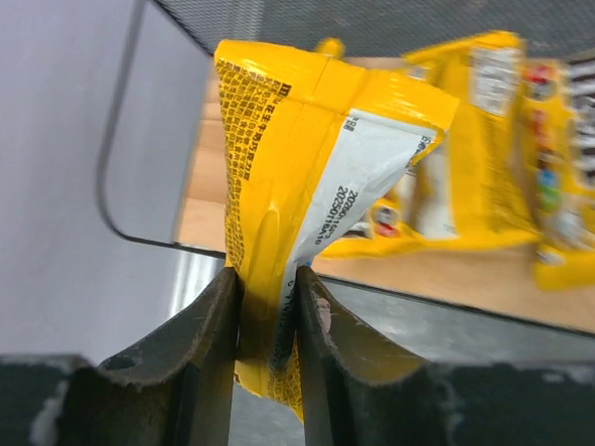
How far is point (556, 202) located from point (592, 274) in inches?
1.54

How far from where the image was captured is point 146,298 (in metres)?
0.534

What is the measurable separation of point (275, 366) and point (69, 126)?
368 millimetres

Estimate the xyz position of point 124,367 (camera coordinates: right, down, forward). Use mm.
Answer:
(-27, 23, 66)

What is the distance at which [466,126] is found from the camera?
0.244m

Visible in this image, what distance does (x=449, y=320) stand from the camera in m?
0.417

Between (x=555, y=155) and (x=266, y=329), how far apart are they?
189 mm

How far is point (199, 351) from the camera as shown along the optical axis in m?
0.077

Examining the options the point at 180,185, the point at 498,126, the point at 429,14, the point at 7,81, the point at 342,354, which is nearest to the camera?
the point at 342,354

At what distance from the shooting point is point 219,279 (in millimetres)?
124

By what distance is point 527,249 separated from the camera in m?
0.248

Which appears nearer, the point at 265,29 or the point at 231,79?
the point at 231,79

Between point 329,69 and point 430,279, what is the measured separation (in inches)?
7.36

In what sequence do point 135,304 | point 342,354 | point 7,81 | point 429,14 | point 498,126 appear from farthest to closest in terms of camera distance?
point 135,304, point 429,14, point 7,81, point 498,126, point 342,354

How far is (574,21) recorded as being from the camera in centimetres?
40.8

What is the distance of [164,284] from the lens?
1.853 feet

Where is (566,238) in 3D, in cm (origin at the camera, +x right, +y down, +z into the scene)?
(13.5, 0.8, 22.6)

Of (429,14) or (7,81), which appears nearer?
(7,81)

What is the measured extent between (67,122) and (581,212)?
0.405 meters

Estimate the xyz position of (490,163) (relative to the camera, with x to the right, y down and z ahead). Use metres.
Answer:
(0.103, -0.032, 0.240)

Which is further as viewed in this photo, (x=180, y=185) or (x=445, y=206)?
(x=180, y=185)

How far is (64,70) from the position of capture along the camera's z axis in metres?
0.383

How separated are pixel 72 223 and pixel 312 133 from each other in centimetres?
38.4
